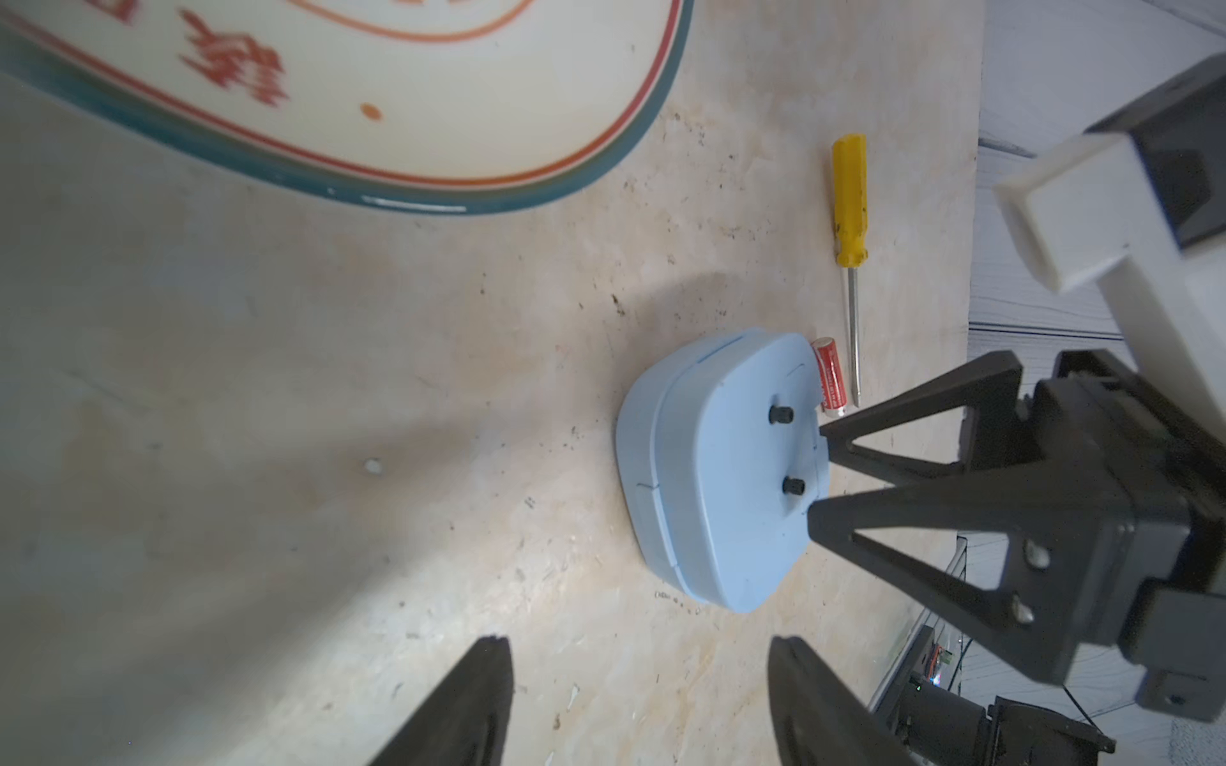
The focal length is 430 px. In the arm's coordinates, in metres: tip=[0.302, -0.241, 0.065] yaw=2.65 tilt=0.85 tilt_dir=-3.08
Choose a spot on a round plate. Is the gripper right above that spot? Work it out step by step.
Round plate: pixel (398, 191)
Spot straight below the gripper: (514, 574)
Gap right in the image ≈ -0.036 m
Gap up in the image ≈ 0.091 m
Image right, in the arm's axes = (cos(yaw), sin(yaw)) = (cos(2.65), sin(2.65)) = (-0.882, 0.472)
Image up, in the arm's axes = (-sin(yaw), cos(yaw)) = (-0.472, -0.882)
Move = gap right * image right + gap up * image up = -0.036 * (-0.882, 0.472) + 0.091 * (-0.472, -0.882) = (-0.011, -0.097) m
New position = tip + move = (0.302, -0.241) + (-0.011, -0.097) = (0.291, -0.338) m
Distance to move = sqrt((-0.011)^2 + (-0.097)^2) = 0.098 m
Lined up (within 0.02 m)? 0.098 >= 0.02, so no
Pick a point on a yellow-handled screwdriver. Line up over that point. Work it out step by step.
Yellow-handled screwdriver: pixel (849, 198)
Spot straight below the gripper: (514, 574)
Gap right in the image ≈ 0.205 m
Gap up in the image ≈ 0.153 m
Image right, in the arm's axes = (cos(yaw), sin(yaw)) = (cos(2.65), sin(2.65)) = (-0.882, 0.472)
Image up, in the arm's axes = (-sin(yaw), cos(yaw)) = (-0.472, -0.882)
Move = gap right * image right + gap up * image up = 0.205 * (-0.882, 0.472) + 0.153 * (-0.472, -0.882) = (-0.253, -0.038) m
New position = tip + move = (0.302, -0.241) + (-0.253, -0.038) = (0.049, -0.279) m
Distance to move = sqrt((-0.253)^2 + (-0.038)^2) = 0.256 m
Lined up to begin with (within 0.02 m)? 0.256 >= 0.02, so no
